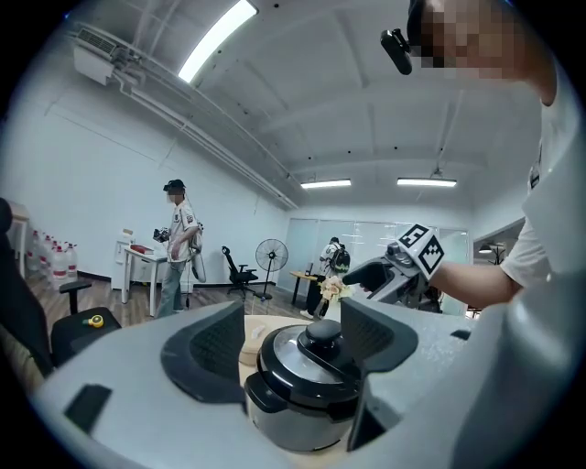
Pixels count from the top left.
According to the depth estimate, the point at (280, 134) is 2.93 meters from the camera.
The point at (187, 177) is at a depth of 2.20 meters.
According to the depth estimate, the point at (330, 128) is 2.50 meters from the camera.
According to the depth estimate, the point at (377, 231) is 3.42 meters from the camera.
